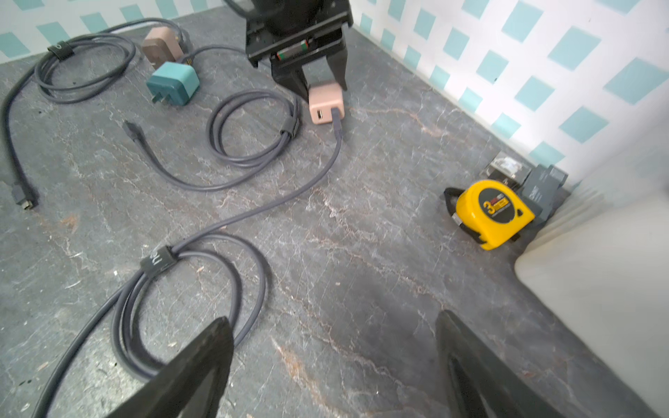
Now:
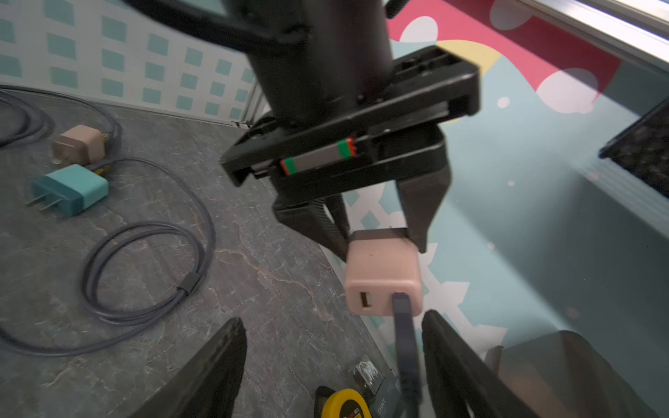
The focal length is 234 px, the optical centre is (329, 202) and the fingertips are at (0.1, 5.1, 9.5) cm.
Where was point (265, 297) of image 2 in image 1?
[365, 128]
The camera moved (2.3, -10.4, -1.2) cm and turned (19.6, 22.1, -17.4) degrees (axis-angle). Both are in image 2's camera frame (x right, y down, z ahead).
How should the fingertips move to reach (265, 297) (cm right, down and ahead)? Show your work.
In image 1: (365, 128)
Lens distortion: small, but non-square pixels can throw off triangulation
Depth by eye ≈ 31.7 cm
Right of the camera ≈ -8.6 cm
Down from the camera ≈ 12.0 cm
From the fingertips = (right, down, depth) - fingertips = (-8.6, 12.0, 31.7) - (0.1, 5.1, 9.5) = (-8.7, 6.9, 22.2) cm
Between the fingers? no
